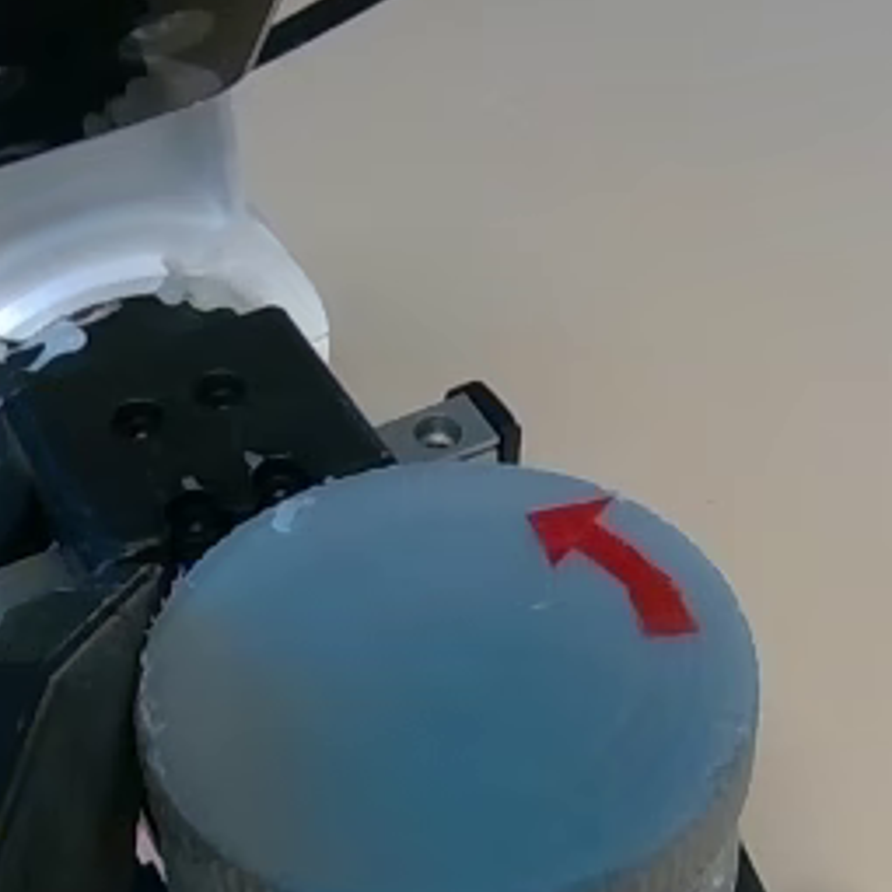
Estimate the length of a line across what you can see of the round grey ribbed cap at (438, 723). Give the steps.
True size: about 4.9 cm
Edge pixels: (140, 686), (751, 763)
Apparent size = sqrt((751 - 140)^2 + (763 - 686)^2) = 616 px
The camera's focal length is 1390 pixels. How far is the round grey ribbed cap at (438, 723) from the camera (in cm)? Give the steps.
Distance = focal length * true size / apparent size = 1390 * 4.9 / 616 = 11.1 cm
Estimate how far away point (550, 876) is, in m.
0.10
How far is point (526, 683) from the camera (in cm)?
11.3
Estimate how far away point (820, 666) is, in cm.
36.6
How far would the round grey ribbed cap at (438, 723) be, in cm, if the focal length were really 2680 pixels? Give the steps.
Distance = focal length * true size / apparent size = 2680 * 4.9 / 616 = 21.3 cm
